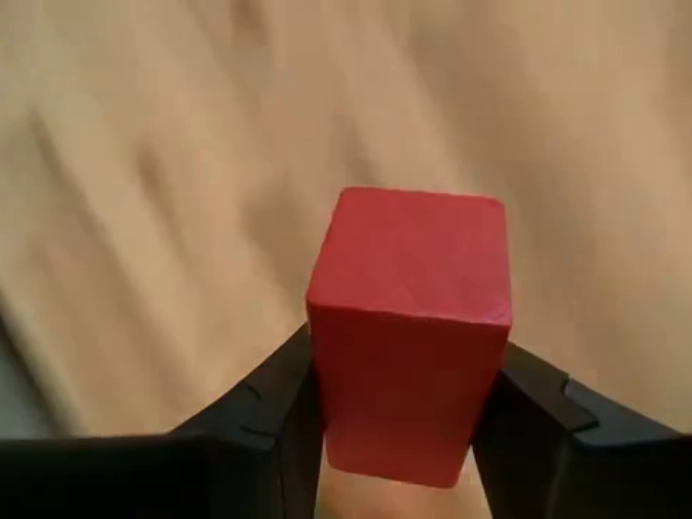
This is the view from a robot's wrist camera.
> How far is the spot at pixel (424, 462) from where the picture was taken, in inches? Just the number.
4
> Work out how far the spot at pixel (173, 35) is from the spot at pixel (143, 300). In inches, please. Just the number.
7
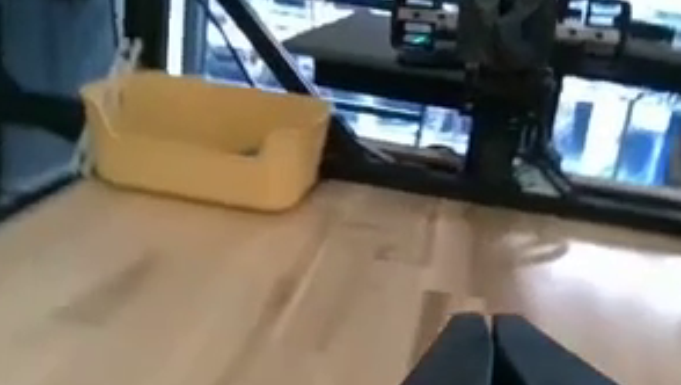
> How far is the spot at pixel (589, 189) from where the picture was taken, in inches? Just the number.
31
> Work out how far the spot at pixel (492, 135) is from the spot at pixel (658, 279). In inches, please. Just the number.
9
